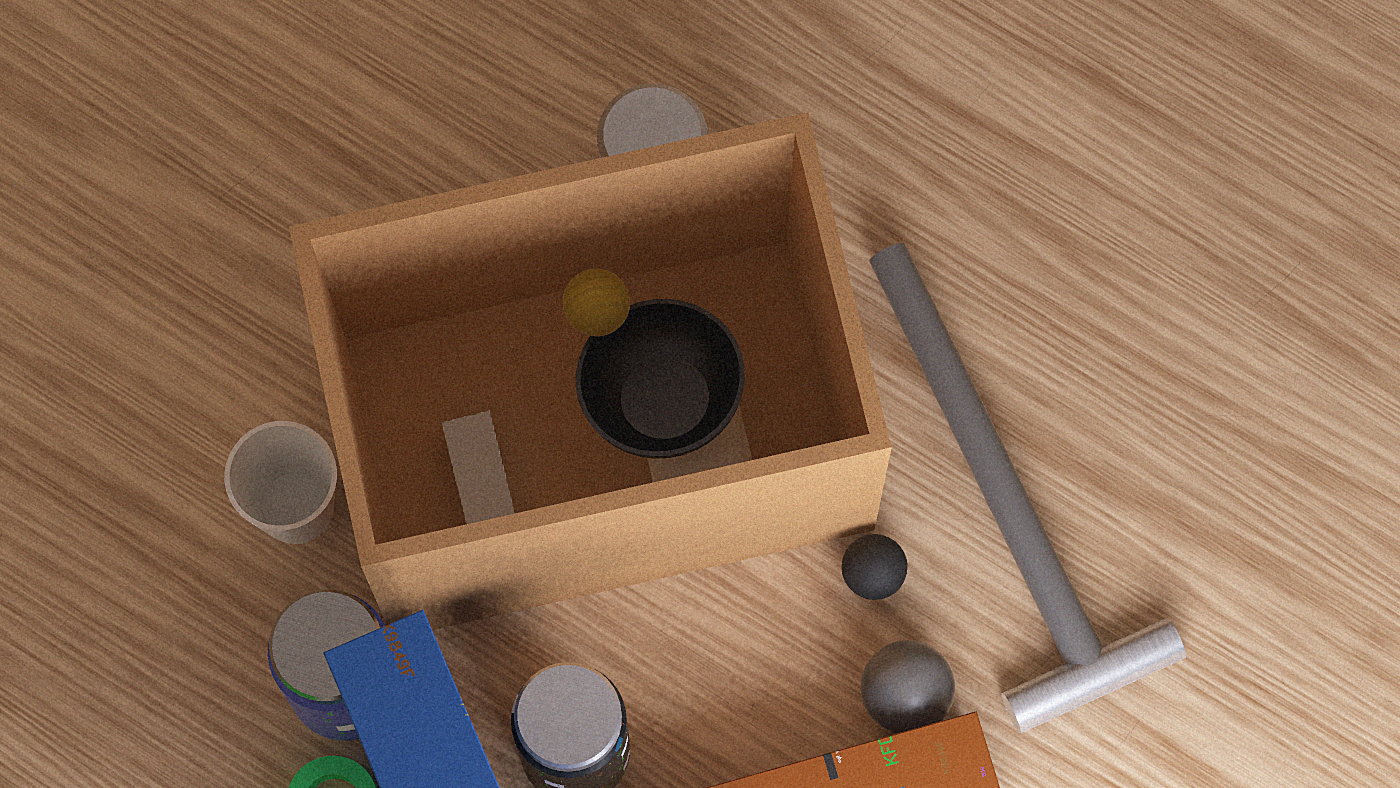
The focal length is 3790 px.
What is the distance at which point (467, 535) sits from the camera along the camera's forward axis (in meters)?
2.086

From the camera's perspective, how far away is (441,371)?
233.3 cm

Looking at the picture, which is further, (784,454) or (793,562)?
(793,562)

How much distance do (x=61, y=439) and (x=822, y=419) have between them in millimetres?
467

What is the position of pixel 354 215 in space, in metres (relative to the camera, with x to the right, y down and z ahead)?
(-0.194, -0.100, 2.131)

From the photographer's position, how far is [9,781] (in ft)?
7.462

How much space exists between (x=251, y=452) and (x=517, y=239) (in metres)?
0.207

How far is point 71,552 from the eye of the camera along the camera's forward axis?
2308 millimetres

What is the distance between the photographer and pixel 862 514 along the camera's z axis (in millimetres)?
2257

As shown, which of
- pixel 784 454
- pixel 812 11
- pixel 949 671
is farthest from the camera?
pixel 812 11

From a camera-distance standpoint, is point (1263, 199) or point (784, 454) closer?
point (784, 454)

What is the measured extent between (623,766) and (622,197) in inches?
13.33

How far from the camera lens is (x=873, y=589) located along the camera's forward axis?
227.0 cm

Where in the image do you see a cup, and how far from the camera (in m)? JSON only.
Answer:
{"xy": [283, 480], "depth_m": 2.315}

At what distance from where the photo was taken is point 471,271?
2.260m

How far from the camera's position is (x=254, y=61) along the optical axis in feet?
7.826

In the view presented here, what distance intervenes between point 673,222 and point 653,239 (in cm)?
2.9

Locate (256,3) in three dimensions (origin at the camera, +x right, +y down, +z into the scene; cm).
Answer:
(-28.0, -24.7, 239.5)
